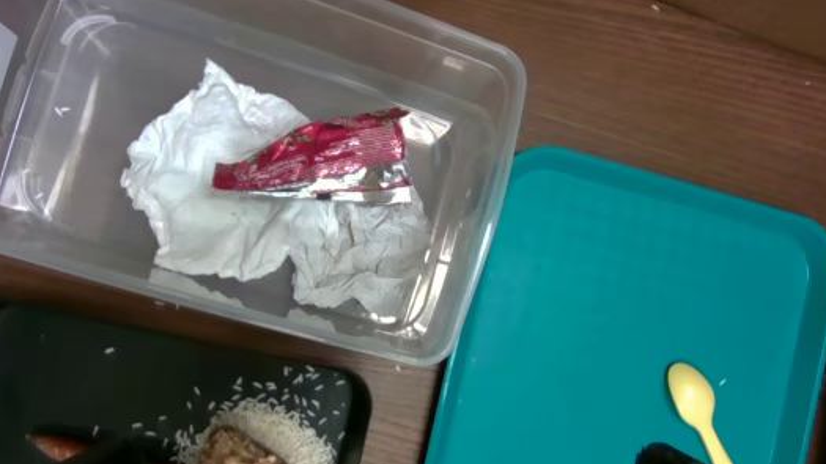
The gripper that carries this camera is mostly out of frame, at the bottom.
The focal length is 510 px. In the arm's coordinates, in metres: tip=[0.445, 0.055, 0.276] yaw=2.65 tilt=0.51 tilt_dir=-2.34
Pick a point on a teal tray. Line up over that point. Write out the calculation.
Teal tray: at (650, 272)
Going straight down, the gripper lands at: (336, 349)
Error right in the picture: about 0.252 m
Error up in the picture: about 0.051 m
Picture right, in the arm's axes = (cos(yaw), sin(yaw)) = (cos(2.65), sin(2.65)) = (-0.882, 0.472)
Picture up, in the arm's axes = (-sin(yaw), cos(yaw)) = (-0.472, -0.882)
Move = error right * picture right + error up * picture up = 0.252 * (-0.882, 0.472) + 0.051 * (-0.472, -0.882) = (-0.246, 0.074) m
Target = tip + move = (0.445, 0.055) + (-0.246, 0.074) = (0.199, 0.129) m
Length of the move = sqrt((-0.246)^2 + 0.074^2) = 0.257 m
Lined up already (within 0.02 m)? 0.257 >= 0.02, so no
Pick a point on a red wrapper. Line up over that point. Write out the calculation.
Red wrapper: at (335, 161)
Going straight down, the gripper lands at: (336, 349)
Error right in the picture: about 0.000 m
Error up in the picture: about 0.117 m
Picture right, in the arm's axes = (cos(yaw), sin(yaw)) = (cos(2.65), sin(2.65)) = (-0.882, 0.472)
Picture up, in the arm's axes = (-sin(yaw), cos(yaw)) = (-0.472, -0.882)
Move = error right * picture right + error up * picture up = 0.000 * (-0.882, 0.472) + 0.117 * (-0.472, -0.882) = (-0.055, -0.103) m
Target = tip + move = (0.445, 0.055) + (-0.055, -0.103) = (0.390, -0.048) m
Length of the move = sqrt((-0.055)^2 + (-0.103)^2) = 0.117 m
Lined up already (within 0.02 m)? 0.117 >= 0.02, so no
